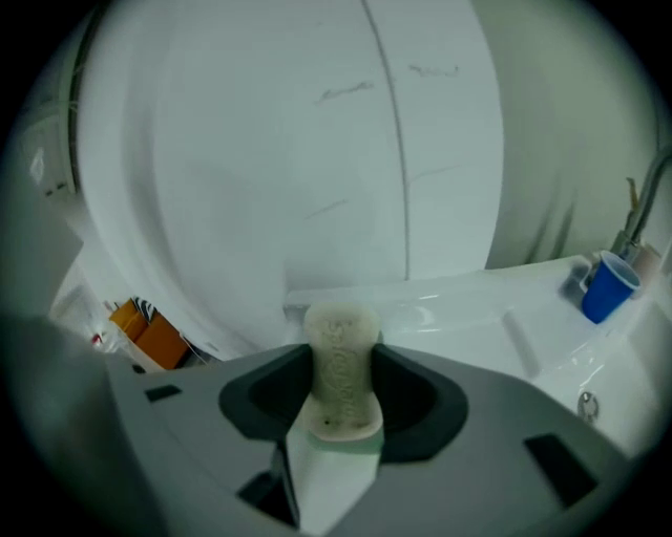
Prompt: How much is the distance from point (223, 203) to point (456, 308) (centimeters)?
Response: 31.8 cm

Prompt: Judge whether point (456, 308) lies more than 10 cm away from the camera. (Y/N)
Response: Y

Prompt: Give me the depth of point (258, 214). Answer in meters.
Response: 0.174 m

